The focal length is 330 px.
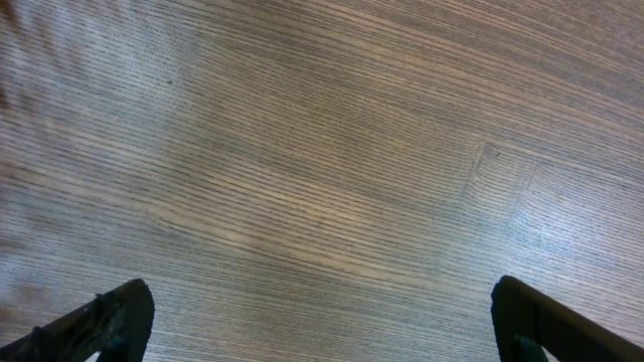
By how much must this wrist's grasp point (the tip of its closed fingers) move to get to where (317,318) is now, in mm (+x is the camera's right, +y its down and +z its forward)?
(-1, 46, 95)

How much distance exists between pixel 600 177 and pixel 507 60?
3.79 inches

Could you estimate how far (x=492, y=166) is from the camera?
19.1 centimetres

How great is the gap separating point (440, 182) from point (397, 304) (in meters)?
0.08

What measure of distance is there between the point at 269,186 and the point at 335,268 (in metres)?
0.06

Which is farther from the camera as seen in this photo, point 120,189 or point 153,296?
point 120,189

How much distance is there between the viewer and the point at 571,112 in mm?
193

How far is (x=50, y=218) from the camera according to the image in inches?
6.46

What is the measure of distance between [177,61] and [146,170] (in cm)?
5.7

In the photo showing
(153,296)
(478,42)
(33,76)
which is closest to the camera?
(153,296)

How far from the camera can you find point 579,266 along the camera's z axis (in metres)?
0.21

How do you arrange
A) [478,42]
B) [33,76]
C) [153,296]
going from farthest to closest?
[478,42] → [33,76] → [153,296]

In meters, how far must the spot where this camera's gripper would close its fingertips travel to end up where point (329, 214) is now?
0.09

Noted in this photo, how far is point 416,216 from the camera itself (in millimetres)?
189

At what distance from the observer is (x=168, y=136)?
0.17m

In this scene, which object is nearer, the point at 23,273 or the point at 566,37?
the point at 23,273

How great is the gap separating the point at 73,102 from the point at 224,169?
79 millimetres

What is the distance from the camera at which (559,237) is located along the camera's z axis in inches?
8.01

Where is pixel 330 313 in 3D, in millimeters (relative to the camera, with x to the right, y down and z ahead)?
(5, 77, 191)

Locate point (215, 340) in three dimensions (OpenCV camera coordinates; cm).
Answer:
(-6.0, 9.0, 18.4)

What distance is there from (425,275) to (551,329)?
0.433 ft

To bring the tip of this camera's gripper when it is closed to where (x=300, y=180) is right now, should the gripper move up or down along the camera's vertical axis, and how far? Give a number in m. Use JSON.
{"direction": "up", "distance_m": 0.035}

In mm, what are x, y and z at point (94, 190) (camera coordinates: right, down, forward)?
(-116, 4, 165)

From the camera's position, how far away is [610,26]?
189 mm

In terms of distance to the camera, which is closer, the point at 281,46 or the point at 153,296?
the point at 153,296

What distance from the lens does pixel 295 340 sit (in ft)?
0.62

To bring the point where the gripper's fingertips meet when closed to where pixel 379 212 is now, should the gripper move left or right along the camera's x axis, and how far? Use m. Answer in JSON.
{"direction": "right", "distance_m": 0.034}
